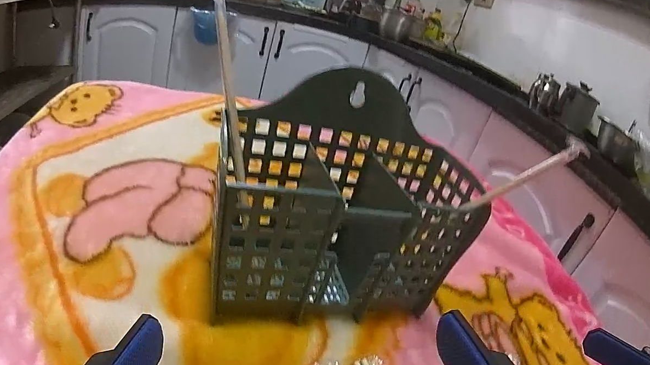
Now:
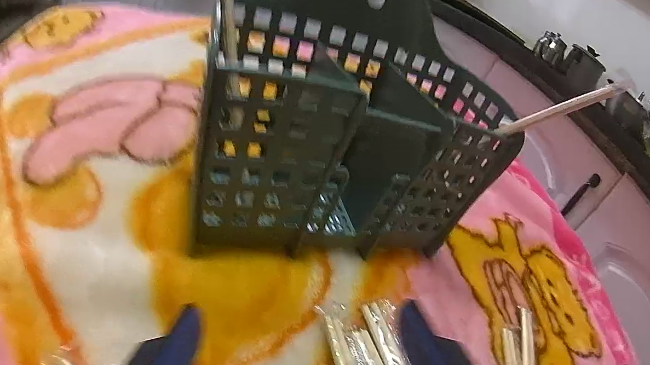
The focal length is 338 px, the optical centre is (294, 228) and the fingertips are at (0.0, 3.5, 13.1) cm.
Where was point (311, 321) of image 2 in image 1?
out of view
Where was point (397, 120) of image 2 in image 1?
[372, 212]
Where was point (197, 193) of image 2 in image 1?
[216, 276]
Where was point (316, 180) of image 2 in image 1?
[310, 263]
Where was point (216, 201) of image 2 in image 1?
[231, 281]
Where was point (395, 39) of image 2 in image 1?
[376, 132]
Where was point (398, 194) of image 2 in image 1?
[381, 269]
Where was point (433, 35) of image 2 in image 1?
[411, 123]
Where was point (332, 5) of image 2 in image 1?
[320, 108]
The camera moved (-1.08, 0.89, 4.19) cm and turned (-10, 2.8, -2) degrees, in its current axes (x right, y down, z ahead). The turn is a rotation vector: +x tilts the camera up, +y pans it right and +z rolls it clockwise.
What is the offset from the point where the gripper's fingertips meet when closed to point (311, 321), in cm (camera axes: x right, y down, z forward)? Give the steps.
Same point in image 1: out of view, so can't triangulate
Estimated depth ≈ 17.1 cm
Right of the camera = (x − centre x) × depth / focal length = (311 − 294) × 17.1 / 338 = 0.9 cm
Down from the camera = (y − centre y) × depth / focal length = (321 − 228) × 17.1 / 338 = 4.7 cm
From the fingertips = (right, down, depth) − fingertips = (0.9, 4.7, 17.1) − (0.0, 3.5, 13.1) = (0.9, 1.2, 4.0) cm
Would closing now pinch that exact spot? no
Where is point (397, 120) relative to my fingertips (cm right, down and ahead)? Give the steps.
Same point in image 1: (372, 212)
Lens distortion: too large to triangulate
Estimated depth ≈ 13.9 cm
Right of the camera ≈ 4.5 cm
Down from the camera ≈ -4.8 cm
From the fingertips = (right, down, depth) − fingertips = (4.5, -4.8, 13.9) − (0.0, 3.5, 13.1) = (4.5, -8.3, 0.8) cm
Would closing now pinch that exact spot? no
